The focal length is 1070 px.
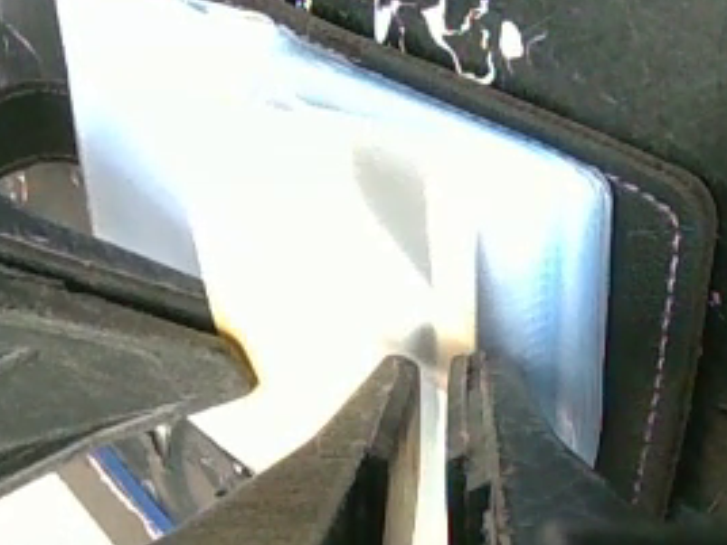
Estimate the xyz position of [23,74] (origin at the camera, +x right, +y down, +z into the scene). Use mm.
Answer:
(-83, -49, 272)

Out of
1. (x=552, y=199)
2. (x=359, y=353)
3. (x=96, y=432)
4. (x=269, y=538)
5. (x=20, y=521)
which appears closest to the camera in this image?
(x=269, y=538)

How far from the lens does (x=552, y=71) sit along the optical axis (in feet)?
0.419

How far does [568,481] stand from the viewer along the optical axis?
0.314 feet

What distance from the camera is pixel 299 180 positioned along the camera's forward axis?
169 mm

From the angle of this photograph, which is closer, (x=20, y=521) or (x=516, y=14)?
(x=516, y=14)

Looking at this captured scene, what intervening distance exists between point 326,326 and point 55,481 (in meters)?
0.280

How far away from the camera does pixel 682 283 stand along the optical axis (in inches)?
4.70

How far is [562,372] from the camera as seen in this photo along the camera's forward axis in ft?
0.451

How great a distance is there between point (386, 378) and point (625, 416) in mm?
31

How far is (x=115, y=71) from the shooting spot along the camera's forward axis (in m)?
0.203

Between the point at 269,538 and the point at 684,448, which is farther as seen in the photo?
the point at 684,448

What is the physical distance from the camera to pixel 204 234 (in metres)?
0.198

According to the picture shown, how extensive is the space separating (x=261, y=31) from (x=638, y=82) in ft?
0.223

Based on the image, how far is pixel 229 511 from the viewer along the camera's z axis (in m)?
0.094

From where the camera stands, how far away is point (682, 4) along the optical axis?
109 millimetres

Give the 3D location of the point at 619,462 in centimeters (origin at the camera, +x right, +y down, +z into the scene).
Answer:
(3.4, 2.5, 13.9)

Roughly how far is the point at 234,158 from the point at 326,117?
3.2 centimetres

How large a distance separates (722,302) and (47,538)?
413mm

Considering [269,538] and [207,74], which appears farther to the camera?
[207,74]

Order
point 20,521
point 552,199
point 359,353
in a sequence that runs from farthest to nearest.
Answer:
point 20,521 → point 359,353 → point 552,199

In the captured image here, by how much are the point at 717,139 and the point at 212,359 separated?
0.329ft

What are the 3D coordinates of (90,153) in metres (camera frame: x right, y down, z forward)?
(-0.054, -0.024, 0.223)
